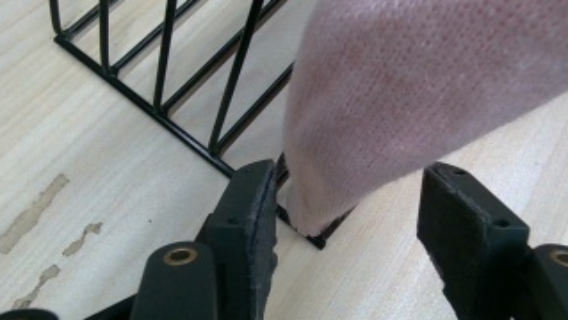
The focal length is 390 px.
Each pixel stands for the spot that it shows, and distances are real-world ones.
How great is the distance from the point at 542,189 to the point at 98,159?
216 mm

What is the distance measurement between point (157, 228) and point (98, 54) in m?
0.093

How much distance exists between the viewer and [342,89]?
7.4cm

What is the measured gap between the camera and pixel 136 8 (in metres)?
0.206

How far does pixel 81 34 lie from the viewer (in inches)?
7.86

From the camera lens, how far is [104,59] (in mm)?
181

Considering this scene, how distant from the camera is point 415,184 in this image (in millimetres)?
184

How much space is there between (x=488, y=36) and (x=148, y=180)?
15.7 cm

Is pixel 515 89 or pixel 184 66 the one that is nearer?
pixel 515 89

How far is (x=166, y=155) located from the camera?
0.600ft

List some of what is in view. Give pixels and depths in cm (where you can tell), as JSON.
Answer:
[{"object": "cloth", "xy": [435, 52], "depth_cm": 5.9}, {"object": "rack", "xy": [159, 52]}]

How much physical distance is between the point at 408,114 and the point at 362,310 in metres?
0.122

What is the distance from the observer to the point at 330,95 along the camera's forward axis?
77mm

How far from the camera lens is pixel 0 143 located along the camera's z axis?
182 millimetres

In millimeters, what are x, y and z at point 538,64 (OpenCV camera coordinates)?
(38, -14, 55)

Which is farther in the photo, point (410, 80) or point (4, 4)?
point (4, 4)

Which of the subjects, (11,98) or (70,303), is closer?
(70,303)

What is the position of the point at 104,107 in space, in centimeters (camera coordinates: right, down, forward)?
(-8.4, -2.5, 18.9)
